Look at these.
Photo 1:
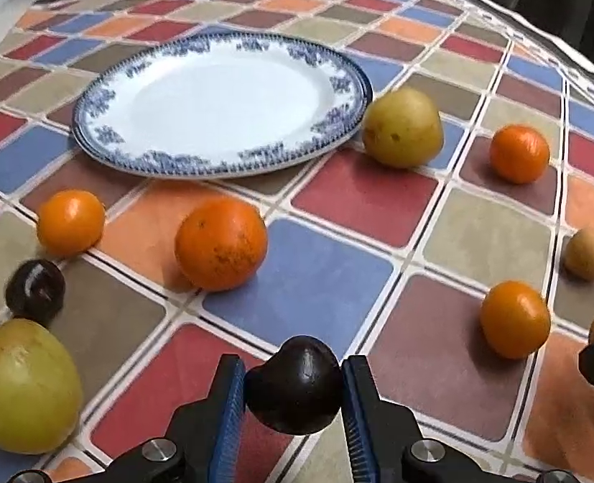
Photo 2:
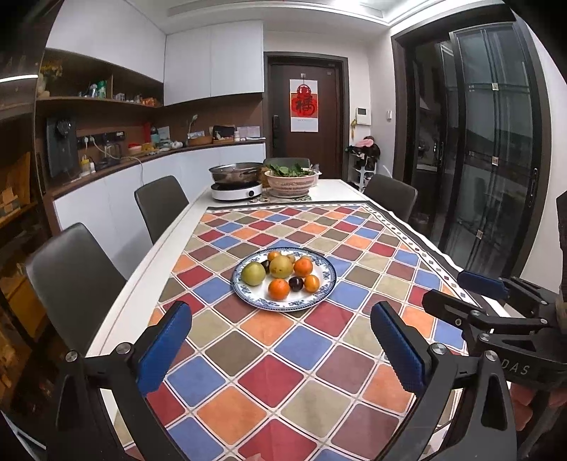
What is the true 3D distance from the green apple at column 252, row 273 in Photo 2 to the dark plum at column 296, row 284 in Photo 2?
Roughly 87 mm

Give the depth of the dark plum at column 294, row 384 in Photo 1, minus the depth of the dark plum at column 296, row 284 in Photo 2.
-306 mm

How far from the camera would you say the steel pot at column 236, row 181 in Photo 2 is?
Roughly 928 mm

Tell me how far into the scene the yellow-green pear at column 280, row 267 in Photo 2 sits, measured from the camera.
Roughly 438 mm

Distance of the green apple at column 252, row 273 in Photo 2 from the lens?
Roughly 420 mm

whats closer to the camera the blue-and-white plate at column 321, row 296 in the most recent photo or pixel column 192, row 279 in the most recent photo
The blue-and-white plate at column 321, row 296 in the most recent photo

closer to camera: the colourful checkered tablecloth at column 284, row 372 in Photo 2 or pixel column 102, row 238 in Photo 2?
The colourful checkered tablecloth at column 284, row 372 in Photo 2

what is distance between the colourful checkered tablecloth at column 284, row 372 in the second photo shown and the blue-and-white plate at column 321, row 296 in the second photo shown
Roughly 165 mm

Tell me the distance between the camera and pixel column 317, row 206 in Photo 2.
Roughly 875 mm

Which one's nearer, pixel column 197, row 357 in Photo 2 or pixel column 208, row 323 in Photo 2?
Pixel column 197, row 357 in Photo 2

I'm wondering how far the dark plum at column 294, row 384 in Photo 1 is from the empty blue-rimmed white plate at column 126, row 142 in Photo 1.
Roughly 212 mm

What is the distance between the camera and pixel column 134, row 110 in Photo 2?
Roughly 1411 mm

